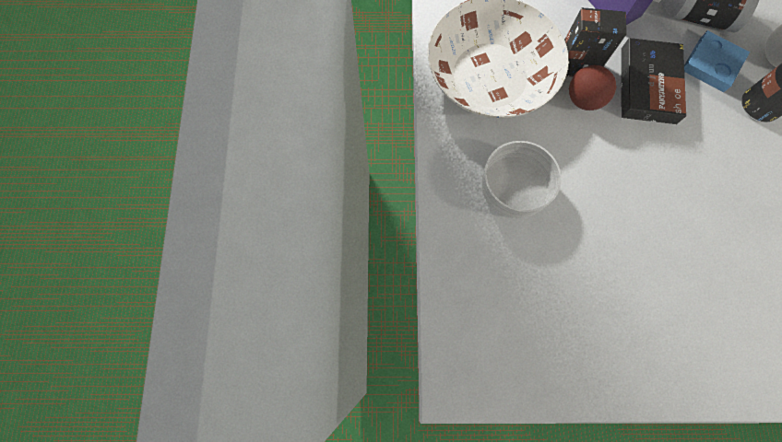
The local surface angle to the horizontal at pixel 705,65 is 1°.
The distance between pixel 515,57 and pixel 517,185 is 18.9 cm.
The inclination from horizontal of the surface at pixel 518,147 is 86°.
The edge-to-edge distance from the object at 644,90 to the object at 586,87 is 2.2 cm.
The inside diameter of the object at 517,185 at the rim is 8.7 cm.
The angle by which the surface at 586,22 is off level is 1°.
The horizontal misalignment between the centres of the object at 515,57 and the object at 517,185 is 16.3 cm.
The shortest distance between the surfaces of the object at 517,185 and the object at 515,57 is 3.0 cm.
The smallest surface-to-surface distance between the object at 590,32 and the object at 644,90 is 3.6 cm.
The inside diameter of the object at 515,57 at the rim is 17.5 cm.
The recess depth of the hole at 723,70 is 0.4 cm.
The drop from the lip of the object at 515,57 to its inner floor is 4.6 cm.
